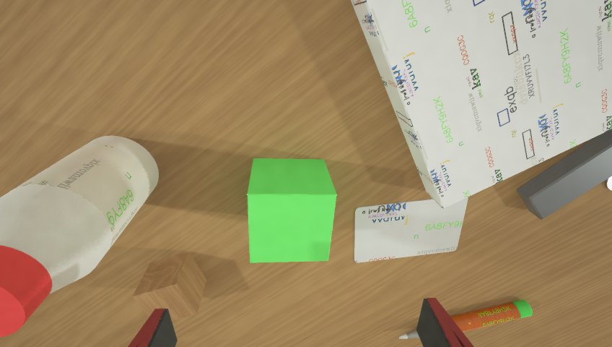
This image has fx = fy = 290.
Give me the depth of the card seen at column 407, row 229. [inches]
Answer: I'd estimate 8.8 inches.
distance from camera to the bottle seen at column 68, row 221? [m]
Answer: Roughly 0.112 meters.
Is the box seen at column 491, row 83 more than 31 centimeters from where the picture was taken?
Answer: No
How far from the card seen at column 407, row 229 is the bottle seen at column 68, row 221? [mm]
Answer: That's roughly 206 millimeters.
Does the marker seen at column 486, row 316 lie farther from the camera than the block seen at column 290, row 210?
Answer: Yes
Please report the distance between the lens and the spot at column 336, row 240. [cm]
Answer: Looks like 22.3 centimeters.
